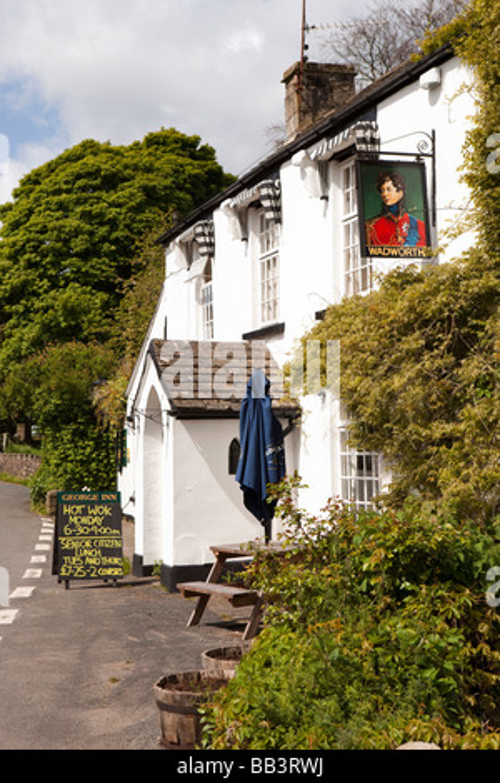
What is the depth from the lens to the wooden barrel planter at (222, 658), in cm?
667.2
